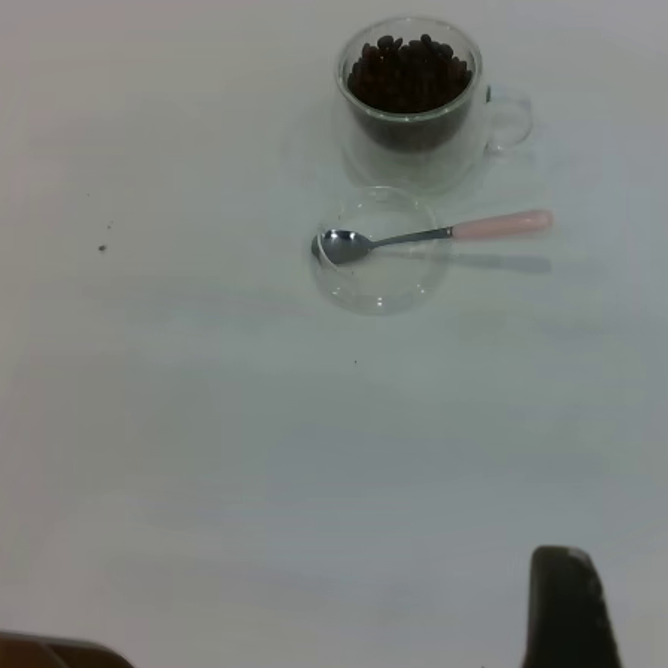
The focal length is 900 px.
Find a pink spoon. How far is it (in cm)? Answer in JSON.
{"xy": [343, 246], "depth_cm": 56.7}
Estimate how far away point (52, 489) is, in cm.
49.9
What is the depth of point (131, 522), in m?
0.489
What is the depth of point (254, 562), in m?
0.476
